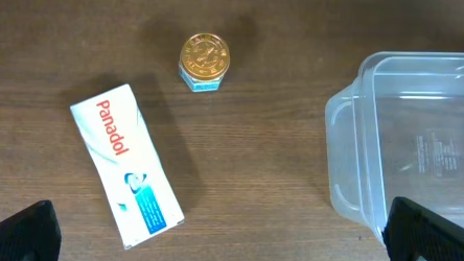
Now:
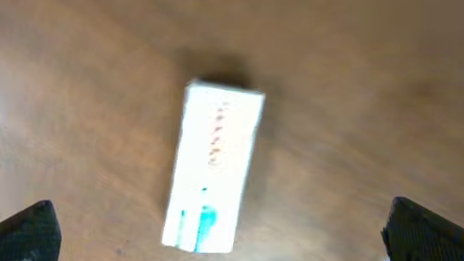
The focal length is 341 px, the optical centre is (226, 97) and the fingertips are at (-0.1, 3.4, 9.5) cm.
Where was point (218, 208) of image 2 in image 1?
[148, 184]
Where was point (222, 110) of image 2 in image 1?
[104, 110]
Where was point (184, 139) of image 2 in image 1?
[90, 148]
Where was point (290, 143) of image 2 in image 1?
[186, 112]
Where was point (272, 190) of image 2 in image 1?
[199, 157]
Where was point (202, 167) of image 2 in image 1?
[116, 160]
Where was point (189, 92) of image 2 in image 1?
[73, 111]
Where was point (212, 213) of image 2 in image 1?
[145, 191]
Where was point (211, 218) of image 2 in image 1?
[147, 196]
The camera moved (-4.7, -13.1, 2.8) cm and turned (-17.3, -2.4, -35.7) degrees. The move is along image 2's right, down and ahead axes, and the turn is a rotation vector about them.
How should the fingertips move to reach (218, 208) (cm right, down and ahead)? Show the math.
Match in image 1: (148, 184)
Lens distortion: small
Without the rotation = (148, 184) rotated by (17.3, 2.4, 35.7) degrees = (158, 29)
Parallax in y = 29 - 208 = -179 px
Pixels from centre = 29 - 97 = -68 px
Depth = (focal length * move down - pixels from centre * move ahead) / parallax = (341 * (-13.1) - (-68) * 2.8) / (-179) = (-4467.1 - (-190.4)) / (-179) = -4276.7 / (-179) = 23.9 cm
Right of the camera = (x - centre x) * depth / focal length = (218 - 226) * 23.9 / 341 = -0.6 cm
Down from the camera = (y - centre y) * depth / focal length = (208 - 97) * 23.9 / 341 = 7.8 cm
Offset = (right, down, depth) - fingertips = (-0.6, 7.8, 23.9) - (-0.1, 3.4, 9.5) = (-0.5, 4.4, 14.4) cm
Between the fingers? no
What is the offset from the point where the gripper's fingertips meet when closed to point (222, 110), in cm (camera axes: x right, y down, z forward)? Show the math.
Match in image 1: (104, 110)
Lens distortion: small
Without the rotation = (104, 110) rotated by (17.3, 2.4, 35.7) degrees = (160, -63)
Parallax in y = -63 - 110 = -173 px
Pixels from centre = -63 - 97 = -160 px
Depth = (focal length * move down - pixels from centre * move ahead) / parallax = (341 * (-13.1) - (-160) * 2.8) / (-173) = (-4467.1 - (-448)) / (-173) = -4019.1 / (-173) = 23.2 cm
Right of the camera = (x - centre x) * depth / focal length = (222 - 226) * 23.2 / 341 = -0.3 cm
Down from the camera = (y - centre y) * depth / focal length = (110 - 97) * 23.2 / 341 = 0.9 cm
Offset = (right, down, depth) - fingertips = (-0.3, 0.9, 23.2) - (-0.1, 3.4, 9.5) = (-0.2, -2.5, 13.7) cm
Between the fingers? no
